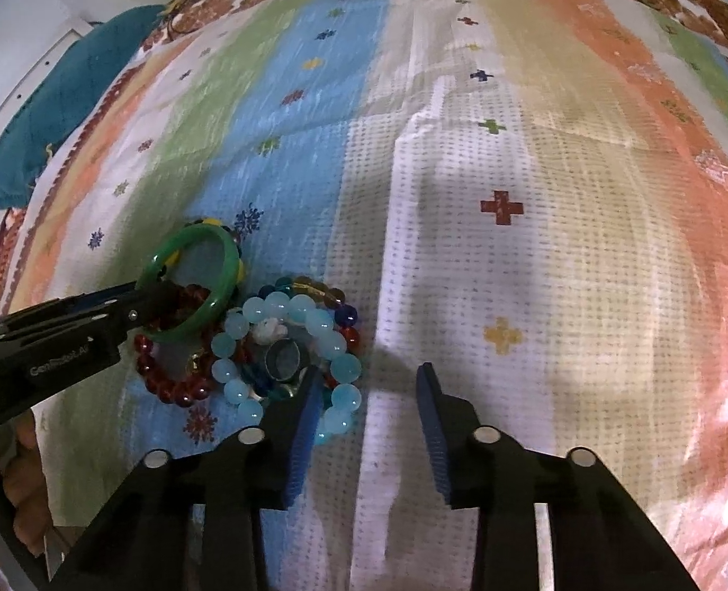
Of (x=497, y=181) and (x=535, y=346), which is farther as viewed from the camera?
(x=497, y=181)

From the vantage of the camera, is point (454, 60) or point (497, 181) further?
point (454, 60)

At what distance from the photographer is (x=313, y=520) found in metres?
0.113

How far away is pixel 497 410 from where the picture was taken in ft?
0.366

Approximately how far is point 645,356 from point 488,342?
7.8cm

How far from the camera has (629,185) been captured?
0.125 meters

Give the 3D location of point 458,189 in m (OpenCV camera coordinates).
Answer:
(0.045, -0.051, 0.146)

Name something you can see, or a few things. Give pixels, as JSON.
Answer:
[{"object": "small silver ring", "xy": [283, 361]}, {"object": "teal fabric", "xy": [74, 95]}]

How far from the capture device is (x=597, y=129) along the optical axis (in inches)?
5.54

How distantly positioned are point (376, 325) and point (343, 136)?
11.9 centimetres

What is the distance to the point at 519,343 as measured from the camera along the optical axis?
119mm

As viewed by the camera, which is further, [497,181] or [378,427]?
[497,181]

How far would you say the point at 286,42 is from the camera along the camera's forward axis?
0.864 ft

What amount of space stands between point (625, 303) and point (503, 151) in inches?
3.88

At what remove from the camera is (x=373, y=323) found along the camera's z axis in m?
0.136

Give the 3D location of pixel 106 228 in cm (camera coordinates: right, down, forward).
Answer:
(-23.8, -6.2, 22.5)

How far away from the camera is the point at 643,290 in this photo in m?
0.110

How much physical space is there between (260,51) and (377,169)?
0.835 ft
